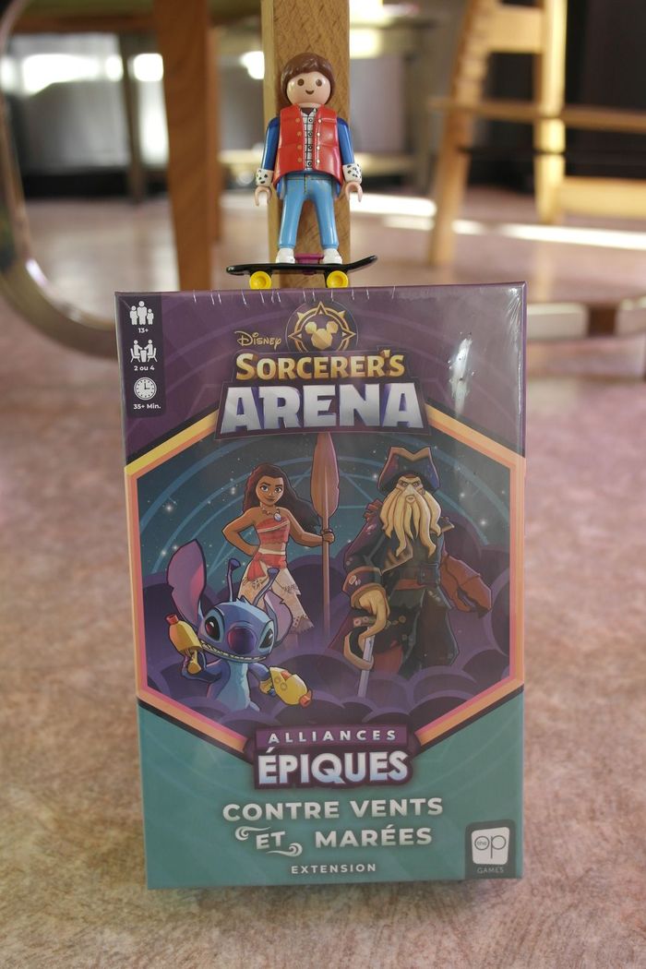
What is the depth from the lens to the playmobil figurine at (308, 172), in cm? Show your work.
Edge pixels: (299, 54), (294, 263)
Physical size across the view ≈ 7.5 cm
Apparent size = √((299 - 294)² + (263 - 54)²) = 209 px
Focal length ≈ 890 px
Depth = focal length × physical size / apparent size = 890 × 7.5 / 209 = 31.9 cm
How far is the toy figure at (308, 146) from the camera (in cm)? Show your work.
Edge pixels: (296, 56), (294, 263)
Physical size across the view ≈ 7.5 cm
Apparent size = √((296 - 294)² + (263 - 56)²) = 207 px
Depth = focal length × physical size / apparent size = 890 × 7.5 / 207 = 32.2 cm
